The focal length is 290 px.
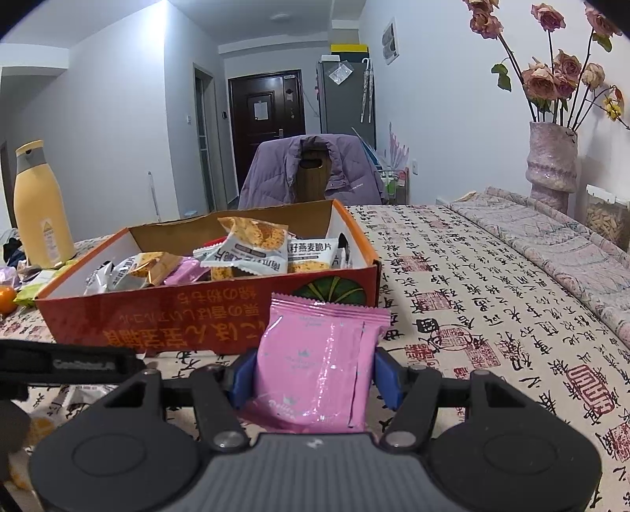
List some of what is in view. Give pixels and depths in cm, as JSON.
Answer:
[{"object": "pink snack packet", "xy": [315, 362], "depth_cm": 12.9}, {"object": "red box", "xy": [189, 319], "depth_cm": 20.7}]

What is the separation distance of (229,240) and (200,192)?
338.8cm

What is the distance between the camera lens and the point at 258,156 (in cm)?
113.4

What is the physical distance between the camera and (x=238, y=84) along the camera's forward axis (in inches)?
148.88

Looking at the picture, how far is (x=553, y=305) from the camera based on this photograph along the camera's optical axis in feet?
0.819

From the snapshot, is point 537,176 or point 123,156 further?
point 123,156

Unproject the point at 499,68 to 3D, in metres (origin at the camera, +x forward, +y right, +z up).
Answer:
(0.387, 0.380, 0.447)

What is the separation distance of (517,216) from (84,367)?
712mm

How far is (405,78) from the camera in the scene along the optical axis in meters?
1.573

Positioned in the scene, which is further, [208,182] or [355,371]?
[208,182]

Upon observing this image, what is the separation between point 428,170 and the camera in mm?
1530

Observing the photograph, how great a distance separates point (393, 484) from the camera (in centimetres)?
4.3

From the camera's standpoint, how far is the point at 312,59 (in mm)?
3595

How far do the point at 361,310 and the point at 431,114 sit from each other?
163.5cm

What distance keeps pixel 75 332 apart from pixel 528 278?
521 mm

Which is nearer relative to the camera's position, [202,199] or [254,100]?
[202,199]

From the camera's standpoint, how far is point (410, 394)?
0.253 ft

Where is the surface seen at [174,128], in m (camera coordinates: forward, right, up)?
(2.346, -1.391, 1.537)
